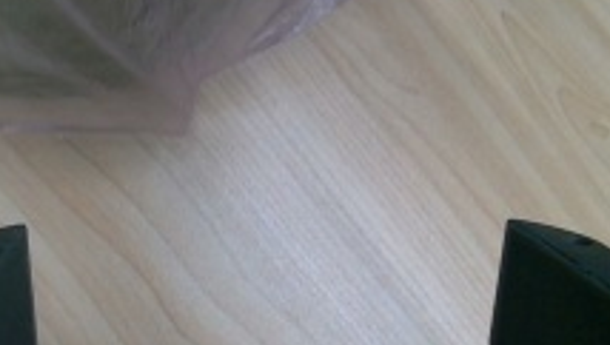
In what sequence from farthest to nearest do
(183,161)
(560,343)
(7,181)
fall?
(183,161)
(7,181)
(560,343)

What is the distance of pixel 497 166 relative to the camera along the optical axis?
250 mm

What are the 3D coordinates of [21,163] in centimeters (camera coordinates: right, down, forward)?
(-8.7, -0.3, 18.0)

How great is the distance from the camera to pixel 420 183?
23.4 cm

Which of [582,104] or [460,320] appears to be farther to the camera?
[582,104]

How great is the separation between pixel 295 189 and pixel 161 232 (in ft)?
0.161

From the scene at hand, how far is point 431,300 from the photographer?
221 mm

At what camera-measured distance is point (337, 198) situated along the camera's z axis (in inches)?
8.62

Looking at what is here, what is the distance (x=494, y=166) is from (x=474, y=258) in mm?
38

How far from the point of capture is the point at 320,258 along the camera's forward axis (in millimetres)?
210

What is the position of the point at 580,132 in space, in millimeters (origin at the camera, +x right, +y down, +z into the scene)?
(109, -16, 271)

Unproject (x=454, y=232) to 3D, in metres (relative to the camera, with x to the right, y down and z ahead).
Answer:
(0.053, 0.022, 0.233)

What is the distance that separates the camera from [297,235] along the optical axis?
0.209 metres

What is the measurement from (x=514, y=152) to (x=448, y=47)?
0.048m

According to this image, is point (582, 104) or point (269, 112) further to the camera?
point (582, 104)

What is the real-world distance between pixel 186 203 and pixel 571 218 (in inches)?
5.96

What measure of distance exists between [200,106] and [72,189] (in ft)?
0.171

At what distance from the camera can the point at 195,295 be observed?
18.9 cm

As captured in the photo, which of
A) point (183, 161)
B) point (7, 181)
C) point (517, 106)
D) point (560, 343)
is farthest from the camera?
point (517, 106)

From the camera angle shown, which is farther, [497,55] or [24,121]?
[497,55]

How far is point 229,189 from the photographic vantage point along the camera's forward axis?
0.205 m

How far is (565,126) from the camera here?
0.269 metres

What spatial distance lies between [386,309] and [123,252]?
0.090 m
